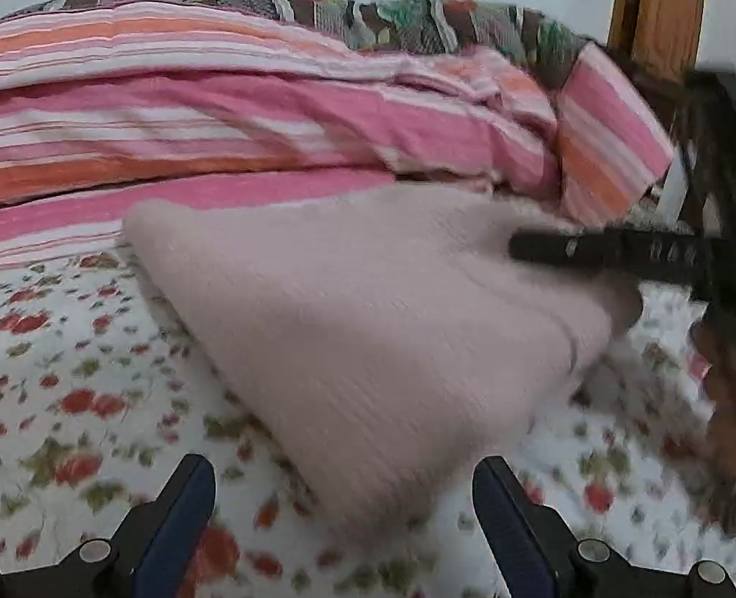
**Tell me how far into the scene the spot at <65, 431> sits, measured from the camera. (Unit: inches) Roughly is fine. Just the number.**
6

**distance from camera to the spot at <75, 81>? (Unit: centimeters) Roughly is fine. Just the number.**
31

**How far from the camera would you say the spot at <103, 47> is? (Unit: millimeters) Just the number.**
317

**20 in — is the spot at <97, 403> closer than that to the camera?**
yep

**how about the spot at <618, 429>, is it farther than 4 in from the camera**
yep

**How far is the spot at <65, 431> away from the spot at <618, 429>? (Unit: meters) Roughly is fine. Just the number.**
0.26

